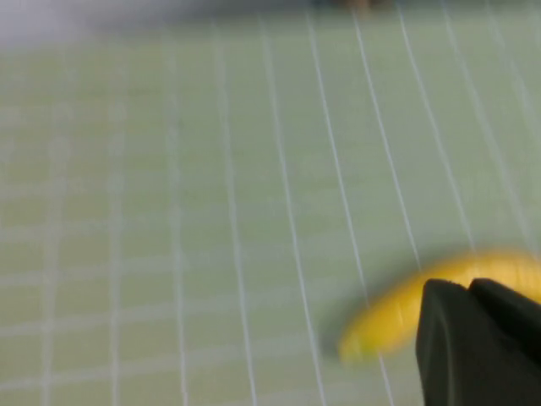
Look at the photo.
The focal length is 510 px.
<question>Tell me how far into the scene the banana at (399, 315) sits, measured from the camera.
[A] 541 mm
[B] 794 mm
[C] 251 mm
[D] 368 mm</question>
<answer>[D]</answer>
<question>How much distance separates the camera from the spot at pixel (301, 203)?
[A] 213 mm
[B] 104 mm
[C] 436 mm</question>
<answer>[C]</answer>
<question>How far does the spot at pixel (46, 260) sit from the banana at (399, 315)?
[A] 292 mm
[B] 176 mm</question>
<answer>[A]</answer>
